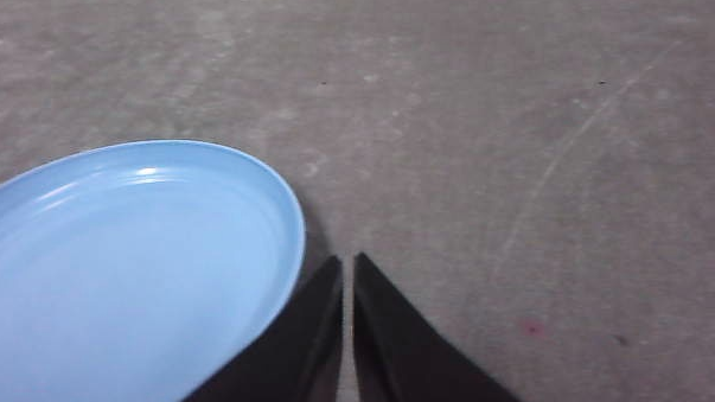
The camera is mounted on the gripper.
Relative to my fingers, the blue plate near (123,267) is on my left.
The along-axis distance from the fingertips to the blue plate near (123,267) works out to fourteen centimetres.
